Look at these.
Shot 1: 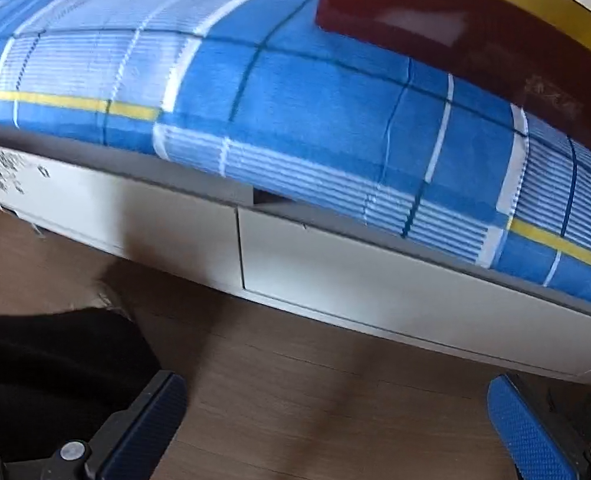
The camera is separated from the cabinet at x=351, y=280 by 35.2 cm.
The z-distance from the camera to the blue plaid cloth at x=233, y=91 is 17.8 cm.
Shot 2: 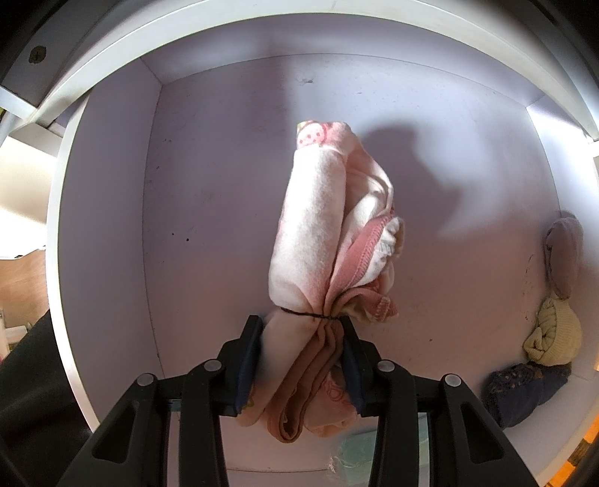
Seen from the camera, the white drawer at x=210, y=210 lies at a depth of 13.0 cm.
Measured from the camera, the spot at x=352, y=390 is 7.6 cm away.
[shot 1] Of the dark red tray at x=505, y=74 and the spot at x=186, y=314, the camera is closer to the dark red tray at x=505, y=74.
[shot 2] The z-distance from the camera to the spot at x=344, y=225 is 9.4 cm.
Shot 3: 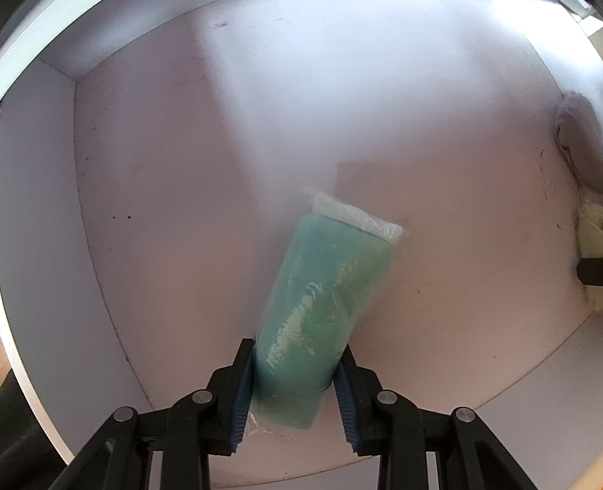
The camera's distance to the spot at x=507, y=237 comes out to 13.1 cm.
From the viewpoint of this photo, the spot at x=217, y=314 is 13.0 cm away.
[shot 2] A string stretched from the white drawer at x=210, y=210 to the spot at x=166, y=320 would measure 7.7 cm.
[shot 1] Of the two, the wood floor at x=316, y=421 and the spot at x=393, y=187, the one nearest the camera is the spot at x=393, y=187.
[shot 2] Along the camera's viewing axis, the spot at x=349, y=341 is 9.0 cm out.
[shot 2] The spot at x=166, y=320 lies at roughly 13.0 cm from the camera.
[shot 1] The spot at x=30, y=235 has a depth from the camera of 61.2 cm.
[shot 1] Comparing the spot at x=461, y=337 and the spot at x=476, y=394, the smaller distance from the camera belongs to the spot at x=461, y=337.
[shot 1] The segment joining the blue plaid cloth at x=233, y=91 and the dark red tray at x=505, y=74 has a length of 14.8 cm.
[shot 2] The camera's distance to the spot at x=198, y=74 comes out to 13.3 cm.
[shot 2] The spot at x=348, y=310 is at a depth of 9.7 cm.
